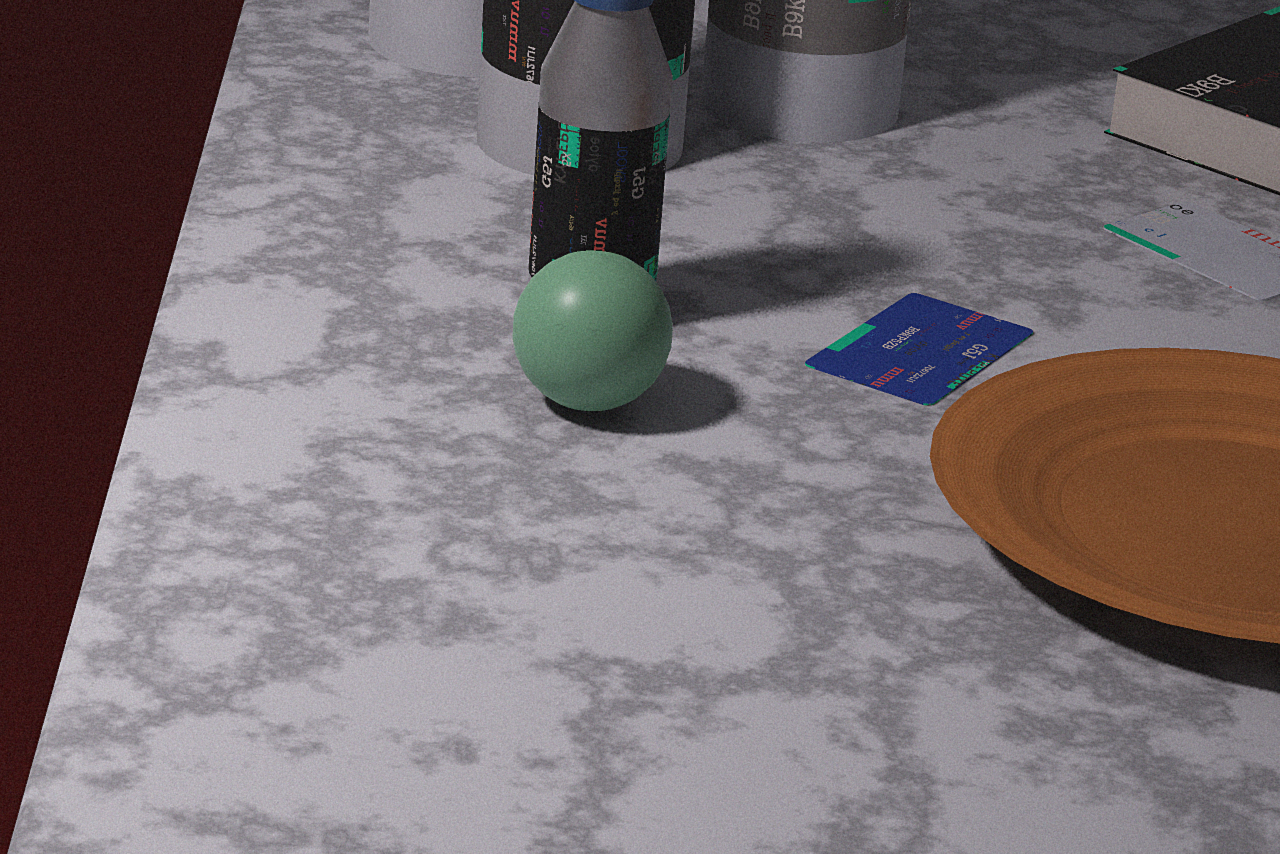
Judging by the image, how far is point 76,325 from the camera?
115.77 inches

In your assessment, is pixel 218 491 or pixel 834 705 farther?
pixel 218 491

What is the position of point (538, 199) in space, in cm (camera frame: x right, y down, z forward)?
(-3.8, -8.4, 122.0)

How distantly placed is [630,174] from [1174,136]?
1.095 ft

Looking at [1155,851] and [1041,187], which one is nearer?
[1155,851]

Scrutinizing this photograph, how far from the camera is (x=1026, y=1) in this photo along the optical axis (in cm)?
161.5

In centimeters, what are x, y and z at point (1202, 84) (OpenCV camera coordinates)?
(24.5, -14.9, 143.6)

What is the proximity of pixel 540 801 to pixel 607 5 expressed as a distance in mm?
352

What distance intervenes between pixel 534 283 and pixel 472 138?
10.18 inches

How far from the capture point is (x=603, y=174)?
120.1cm

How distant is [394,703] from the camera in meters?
0.985

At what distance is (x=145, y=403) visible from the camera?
1153 millimetres

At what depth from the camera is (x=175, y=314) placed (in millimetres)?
1220

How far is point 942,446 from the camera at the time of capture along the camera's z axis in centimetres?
112.6

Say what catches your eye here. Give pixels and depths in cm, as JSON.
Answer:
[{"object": "card", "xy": [1208, 246], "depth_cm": 134.8}]

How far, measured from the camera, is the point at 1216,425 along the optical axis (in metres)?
1.183

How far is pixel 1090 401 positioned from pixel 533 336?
20.3cm

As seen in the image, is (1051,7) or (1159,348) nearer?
(1159,348)
